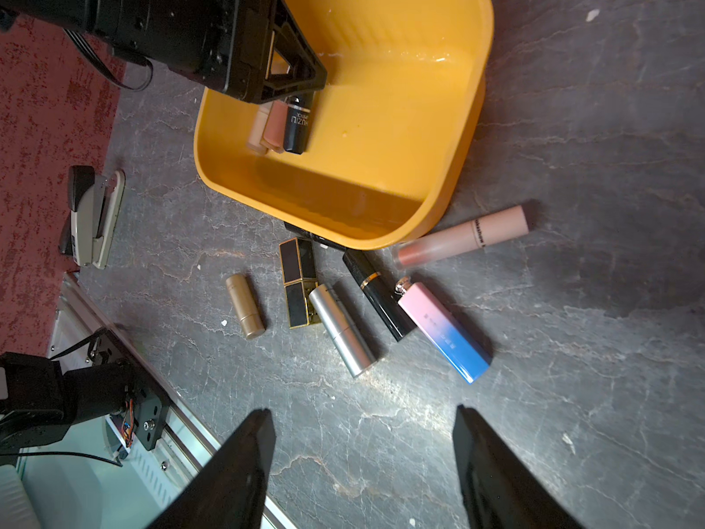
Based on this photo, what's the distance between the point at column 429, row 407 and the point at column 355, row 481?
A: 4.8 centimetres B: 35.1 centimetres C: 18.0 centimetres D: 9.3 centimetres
D
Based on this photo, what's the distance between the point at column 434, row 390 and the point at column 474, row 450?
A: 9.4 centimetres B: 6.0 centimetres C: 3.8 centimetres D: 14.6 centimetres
D
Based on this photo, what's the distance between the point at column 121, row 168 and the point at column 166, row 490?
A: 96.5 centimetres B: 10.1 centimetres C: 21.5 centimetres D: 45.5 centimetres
D
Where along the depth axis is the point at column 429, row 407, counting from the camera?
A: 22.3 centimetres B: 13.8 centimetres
A
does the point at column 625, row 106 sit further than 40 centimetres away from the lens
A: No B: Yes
A
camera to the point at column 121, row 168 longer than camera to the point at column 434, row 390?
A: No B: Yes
B
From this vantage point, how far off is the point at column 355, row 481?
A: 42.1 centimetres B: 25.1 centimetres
B
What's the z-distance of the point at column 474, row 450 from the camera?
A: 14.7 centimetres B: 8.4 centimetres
B
